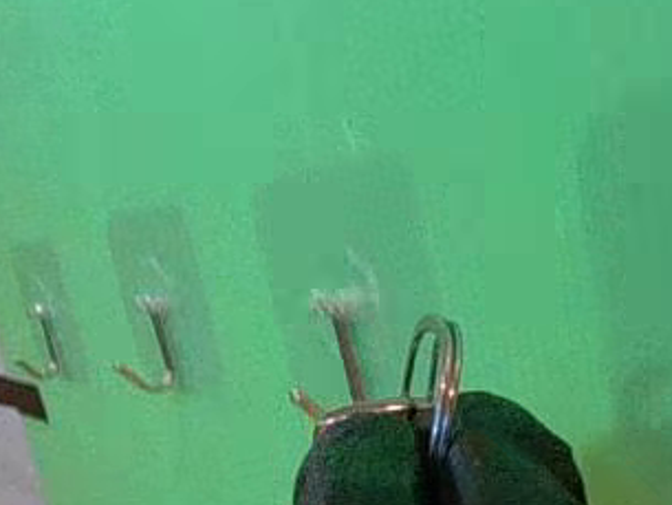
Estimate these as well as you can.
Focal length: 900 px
Give me the range from the camera to the point at (217, 27). Roughly is fine.
=> approximately 177 millimetres
Tell me whether the point at (170, 47) is closer to the camera than the point at (510, 54). True or false?
=> false
Estimate, in the real 3D scene, the distance from the point at (510, 54) to the point at (217, 27). Roughly is fine.
=> approximately 74 millimetres
Quick one: depth of the point at (664, 131)? Roughly is fine.
=> approximately 105 millimetres
camera to the point at (305, 60) longer than camera to the point at (556, 206)? True or false?
=> true
